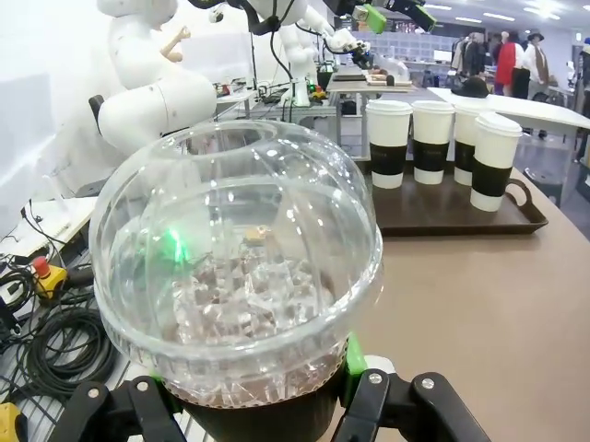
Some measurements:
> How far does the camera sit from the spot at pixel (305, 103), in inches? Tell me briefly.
From where the picture was taken, the spot at pixel (305, 103) is about 84.7 in away.
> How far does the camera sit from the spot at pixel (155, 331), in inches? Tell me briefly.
From where the picture was taken, the spot at pixel (155, 331) is about 3.5 in away.
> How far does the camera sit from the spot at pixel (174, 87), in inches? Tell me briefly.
From where the picture was taken, the spot at pixel (174, 87) is about 22.9 in away.
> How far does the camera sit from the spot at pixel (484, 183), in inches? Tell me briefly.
From where the picture was taken, the spot at pixel (484, 183) is about 20.7 in away.
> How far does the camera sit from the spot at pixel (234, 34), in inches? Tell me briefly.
From where the picture was taken, the spot at pixel (234, 34) is about 80.6 in away.
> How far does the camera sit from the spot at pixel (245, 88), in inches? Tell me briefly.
From where the picture was taken, the spot at pixel (245, 88) is about 91.0 in away.
